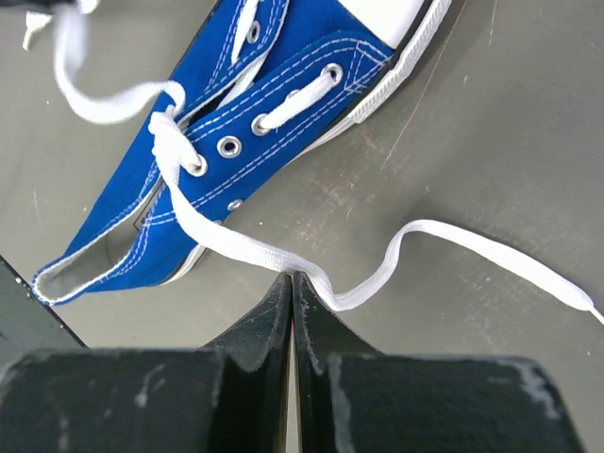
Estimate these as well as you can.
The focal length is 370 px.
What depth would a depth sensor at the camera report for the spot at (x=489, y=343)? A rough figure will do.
19cm.
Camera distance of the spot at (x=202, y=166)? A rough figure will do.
15cm.
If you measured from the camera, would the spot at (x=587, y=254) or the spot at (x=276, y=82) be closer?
The spot at (x=276, y=82).
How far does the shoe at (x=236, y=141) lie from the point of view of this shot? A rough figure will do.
15cm.
